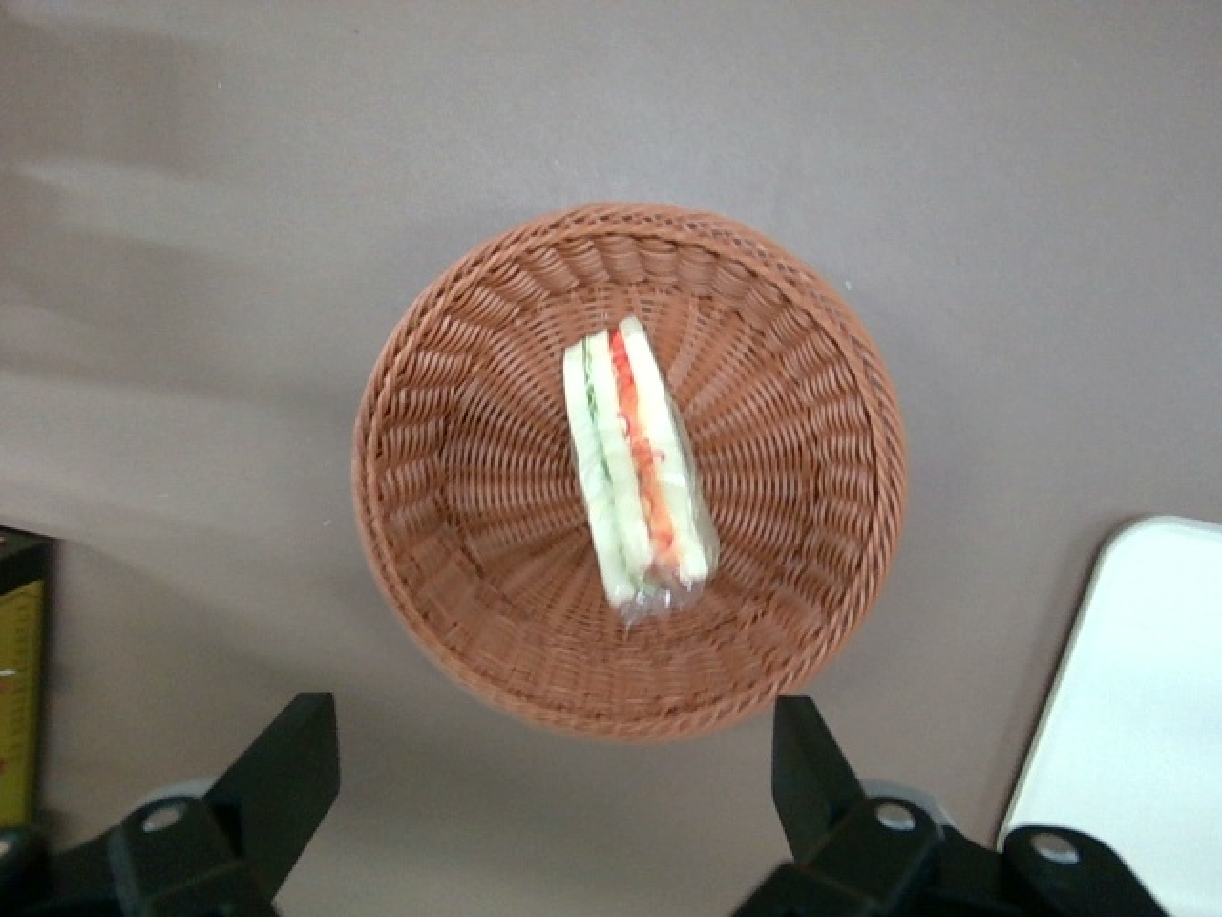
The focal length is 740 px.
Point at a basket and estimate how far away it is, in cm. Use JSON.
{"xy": [459, 478], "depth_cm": 44.0}
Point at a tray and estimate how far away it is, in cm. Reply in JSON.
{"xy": [1146, 707], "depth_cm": 46.4}
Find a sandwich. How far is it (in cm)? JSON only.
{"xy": [642, 478], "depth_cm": 34.2}
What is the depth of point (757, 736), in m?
0.482
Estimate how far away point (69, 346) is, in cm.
44.2
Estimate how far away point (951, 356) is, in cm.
42.4
